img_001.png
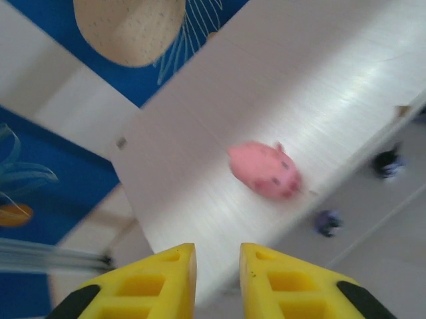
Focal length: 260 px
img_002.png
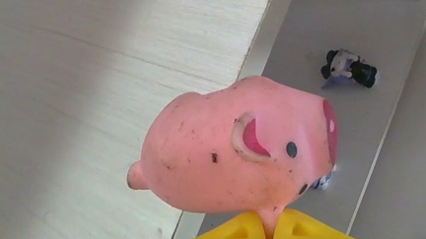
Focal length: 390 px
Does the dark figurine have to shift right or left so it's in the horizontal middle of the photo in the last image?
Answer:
left
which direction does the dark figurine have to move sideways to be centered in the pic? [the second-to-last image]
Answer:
left
